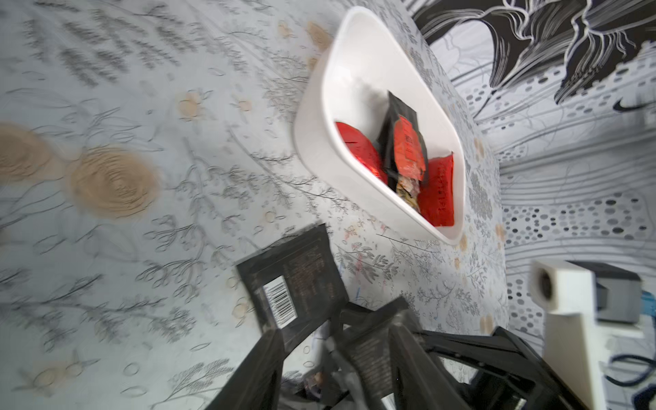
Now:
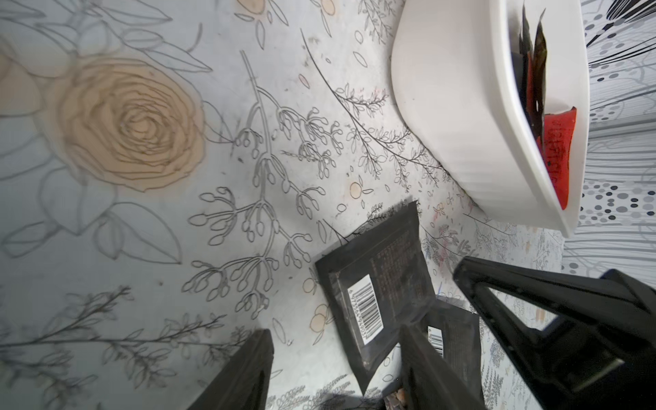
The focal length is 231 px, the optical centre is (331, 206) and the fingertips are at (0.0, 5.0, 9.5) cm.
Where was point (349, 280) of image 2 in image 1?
[265, 279]
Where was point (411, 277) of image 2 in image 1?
[323, 280]
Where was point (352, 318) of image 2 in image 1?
[268, 308]
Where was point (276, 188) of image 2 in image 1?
[206, 216]
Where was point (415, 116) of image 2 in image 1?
[312, 166]
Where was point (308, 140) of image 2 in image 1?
[230, 185]
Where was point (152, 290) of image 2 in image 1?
[116, 278]
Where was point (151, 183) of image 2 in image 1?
[121, 214]
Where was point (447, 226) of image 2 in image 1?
[360, 243]
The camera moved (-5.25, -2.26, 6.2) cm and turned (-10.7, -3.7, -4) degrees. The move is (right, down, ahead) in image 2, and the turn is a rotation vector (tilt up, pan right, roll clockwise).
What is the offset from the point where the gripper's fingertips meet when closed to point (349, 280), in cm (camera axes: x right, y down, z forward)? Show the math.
Match in image 1: (265, 279)
Lens distortion: small
Without the rotation = (265, 279) rotated by (10.7, 3.7, 4) degrees = (280, 229)
Disparity in x = 280 − 349 = -69 px
Pixels from centre = 280 − 331 = -51 px
Depth = (focal length × move right − pixels from centre × move ahead) / disparity = (231 × (-5.25) − (-51) × 6.2) / (-69) = (-1212.75 − (-316.2)) / (-69) = -896.55 / (-69) = 13.0 cm
Right of the camera ≈ 1.0 cm
Down from the camera ≈ 3.9 cm
Offset = (right, down, depth) − fingertips = (1.0, 3.9, 13.0) − (0.0, 5.0, 9.5) = (1.0, -1.1, 3.5) cm
Between the fingers? no
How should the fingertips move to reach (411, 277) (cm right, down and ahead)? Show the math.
Match in image 1: (323, 280)
Lens distortion: small
Without the rotation = (323, 280) rotated by (10.7, 3.7, 4) degrees = (335, 234)
Disparity in x = 335 − 411 = -76 px
Pixels from centre = 335 − 331 = 4 px
Depth = (focal length × move right − pixels from centre × move ahead) / disparity = (231 × (-5.25) − 4 × 6.2) / (-76) = (-1212.75 − 24.8) / (-76) = -1237.55 / (-76) = 16.3 cm
Right of the camera ≈ 5.6 cm
Down from the camera ≈ 4.7 cm
Offset = (right, down, depth) − fingertips = (5.6, 4.7, 16.3) − (0.0, 5.0, 9.5) = (5.6, -0.3, 6.8) cm
Between the fingers? no
